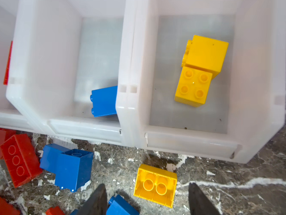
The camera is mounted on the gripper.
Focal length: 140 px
1. how far is the yellow brick at (x=155, y=185) off the gripper centerline, left or right? (in centimeters) Answer in a sentence.
It's 1.2 centimeters right.
2. how far is the yellow brick at (x=155, y=185) in front of gripper along the direction its pointing
(in centimeters) Answer in a sentence.
I'd say 5.5 centimeters.
